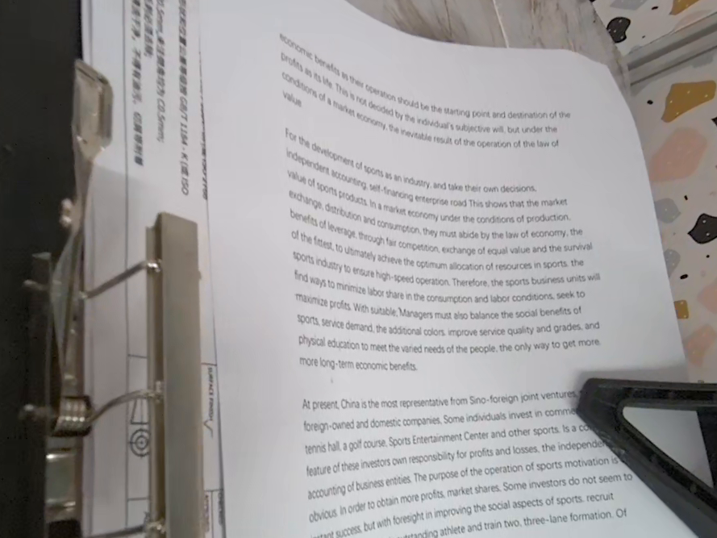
Which object, point (294, 80) or the metal spine clip @ (177, 396), has more distance to the camera?

point (294, 80)

Which object, point (317, 228) or point (22, 284), has more distance to the camera?

point (317, 228)

Which object, point (255, 262) or point (449, 225), has more distance to the camera?

point (449, 225)

Which object, point (421, 528) or point (418, 292), has more distance to the camera?

point (418, 292)

